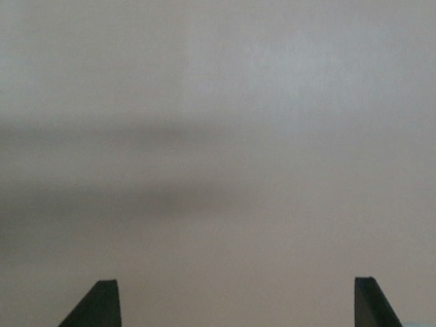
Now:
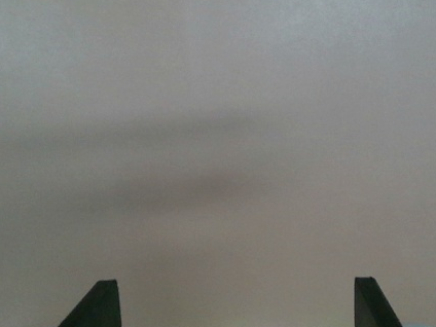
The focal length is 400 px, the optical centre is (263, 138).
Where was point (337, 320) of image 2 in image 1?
out of view
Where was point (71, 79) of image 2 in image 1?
[33, 167]
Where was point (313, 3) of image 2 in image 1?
[325, 109]
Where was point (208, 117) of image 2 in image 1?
[194, 224]
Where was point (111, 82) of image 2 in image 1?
[82, 175]
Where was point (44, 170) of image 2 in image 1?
out of view
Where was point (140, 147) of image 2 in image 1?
[108, 252]
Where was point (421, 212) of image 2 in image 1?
out of view
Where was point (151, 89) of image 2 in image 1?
[130, 187]
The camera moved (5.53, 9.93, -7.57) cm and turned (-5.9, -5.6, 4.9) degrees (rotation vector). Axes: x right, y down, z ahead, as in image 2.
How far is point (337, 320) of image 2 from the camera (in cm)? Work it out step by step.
Same point in image 1: out of view, so can't triangulate
Depth by eye: about 70.6 cm
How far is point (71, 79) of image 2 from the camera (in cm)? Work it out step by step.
Same point in image 1: (33, 167)
Lens distortion: small
Corrected for the turn = (33, 167) rotated by (5.9, 5.6, -4.9) degrees = (85, 142)
Parallax in y = 142 - 79 = 63 px
Pixels from centre = 142 - 138 = 4 px
Depth = (focal length * move down - pixels from centre * move ahead) / parallax = (400 * 9.93 - 4 * (-7.57)) / 63 = (3972 - (-30.28)) / 63 = 4002.28 / 63 = 63.5 cm
